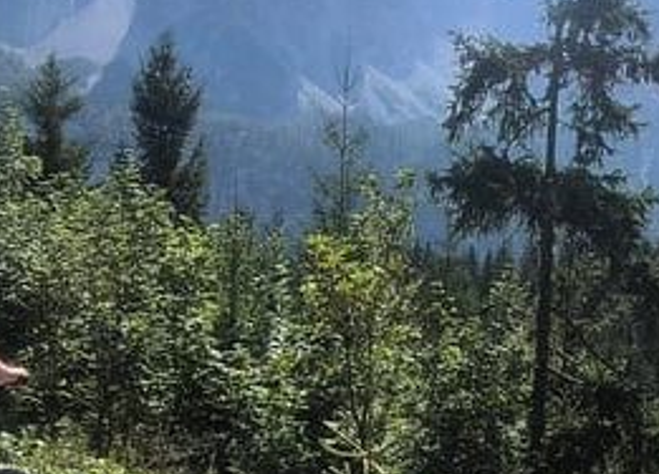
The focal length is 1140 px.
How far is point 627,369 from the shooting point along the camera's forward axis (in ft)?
64.5

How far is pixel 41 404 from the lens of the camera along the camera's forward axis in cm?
1289

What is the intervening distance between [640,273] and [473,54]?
4.89m

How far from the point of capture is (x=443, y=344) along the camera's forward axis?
703 inches

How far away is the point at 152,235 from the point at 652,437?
31.8 feet

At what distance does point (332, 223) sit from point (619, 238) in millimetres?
4888

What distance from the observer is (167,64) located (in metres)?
45.3

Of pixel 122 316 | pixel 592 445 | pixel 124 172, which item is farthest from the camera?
pixel 592 445

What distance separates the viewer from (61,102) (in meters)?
41.2

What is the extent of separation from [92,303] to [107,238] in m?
0.79

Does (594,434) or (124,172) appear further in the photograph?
(594,434)

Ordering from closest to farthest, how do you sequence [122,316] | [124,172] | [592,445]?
[122,316], [124,172], [592,445]

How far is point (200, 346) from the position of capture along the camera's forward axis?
14.0 meters

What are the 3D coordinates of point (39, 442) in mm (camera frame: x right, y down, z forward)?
(-2678, 1924, 10936)

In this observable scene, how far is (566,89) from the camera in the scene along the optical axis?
20.1m

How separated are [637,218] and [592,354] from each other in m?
2.55

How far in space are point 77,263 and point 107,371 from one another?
1.26m

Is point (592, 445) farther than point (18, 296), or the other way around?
point (592, 445)

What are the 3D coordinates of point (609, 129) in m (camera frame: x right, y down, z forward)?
(4.88, -1.87, 19.56)

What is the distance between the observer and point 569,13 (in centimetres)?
1954

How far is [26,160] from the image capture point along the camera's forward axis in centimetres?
1871

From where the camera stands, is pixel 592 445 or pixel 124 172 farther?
pixel 592 445

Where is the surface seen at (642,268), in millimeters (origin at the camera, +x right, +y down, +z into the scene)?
(5373, 536, 19157)
